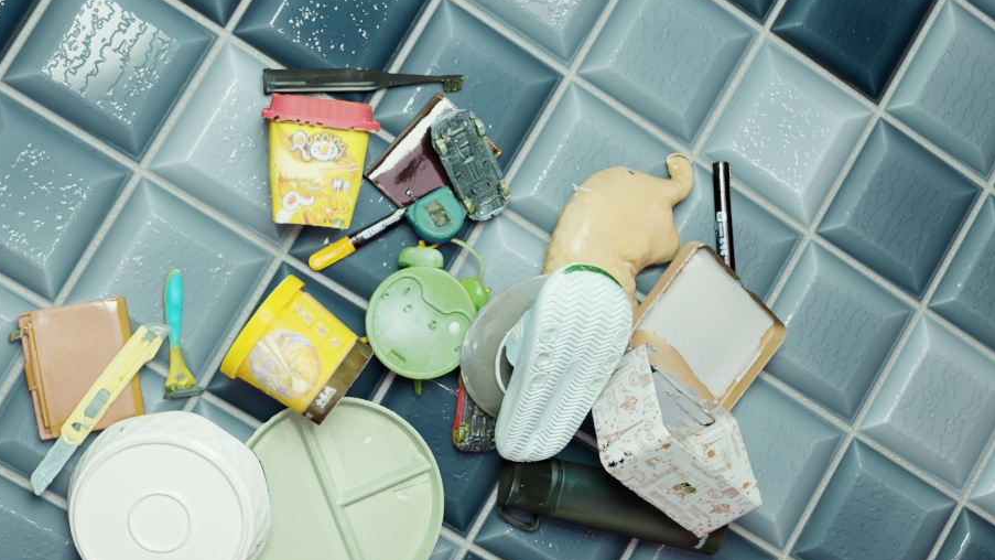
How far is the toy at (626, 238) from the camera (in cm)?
108.7
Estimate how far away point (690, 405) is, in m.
0.984
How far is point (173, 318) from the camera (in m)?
1.021
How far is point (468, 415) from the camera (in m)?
1.069
